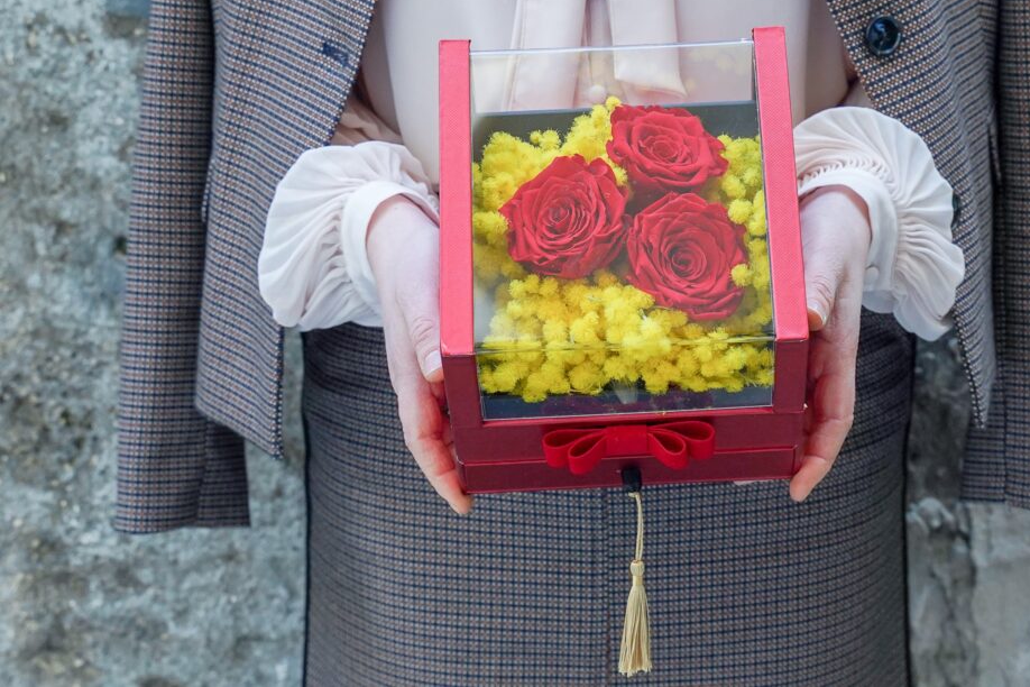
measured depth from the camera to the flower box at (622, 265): 78.7 centimetres
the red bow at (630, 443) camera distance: 81.4 centimetres
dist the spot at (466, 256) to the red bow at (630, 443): 11.5 centimetres
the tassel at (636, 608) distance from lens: 87.7 centimetres
